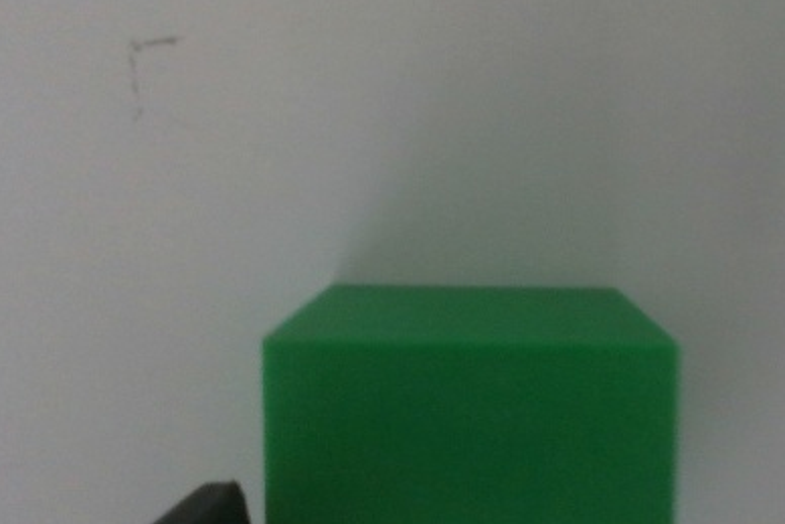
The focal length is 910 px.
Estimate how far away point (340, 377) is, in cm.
11.2
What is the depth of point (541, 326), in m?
0.125
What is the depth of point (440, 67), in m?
0.162
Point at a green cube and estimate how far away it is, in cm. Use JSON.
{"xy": [472, 478], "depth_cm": 11.3}
